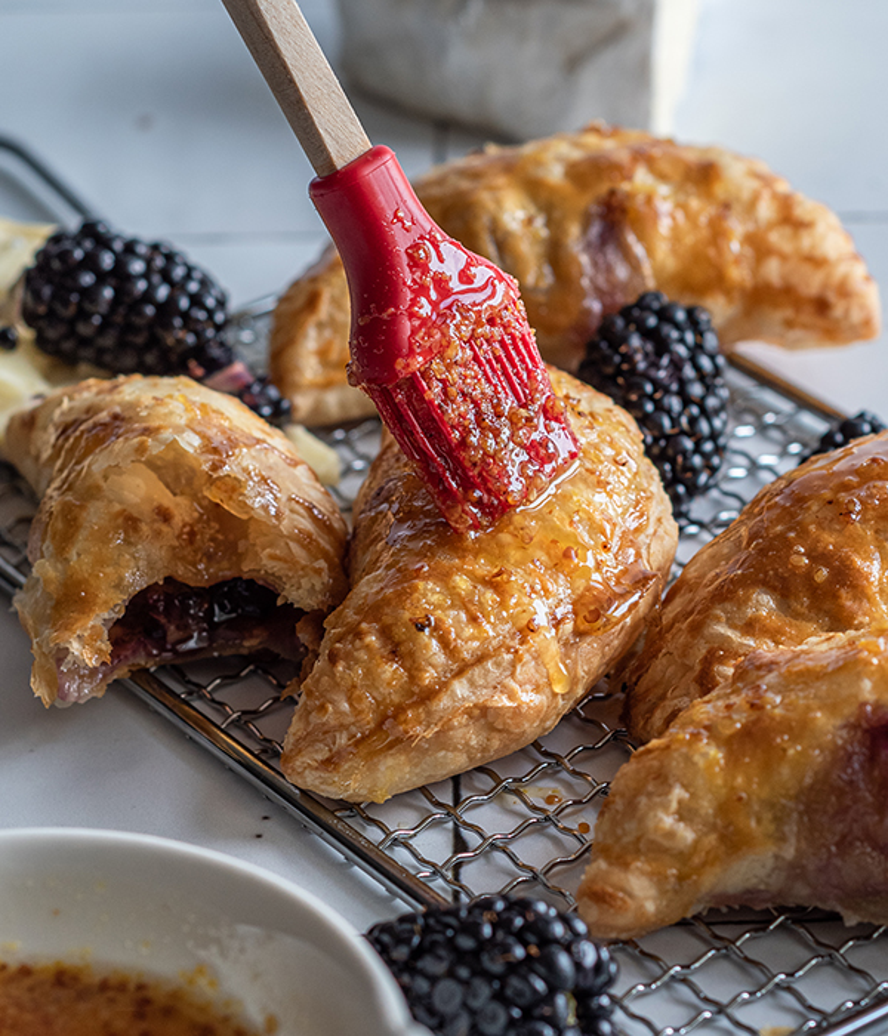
Compute the depth of the flaky puff pastry at (607, 252) in camera coordinates. (Unit: millimeters) Tell me briefly.
About 387 millimetres from the camera.

What is the longest measurement of the flaky puff pastry at (607, 252) (millimeters)? Tell me briefly.
Estimated 115 millimetres.

how long is the thing, the blackberry at (500, 970)
(Unit: millimeters) Tell me briefly.
It comes to about 31 millimetres.

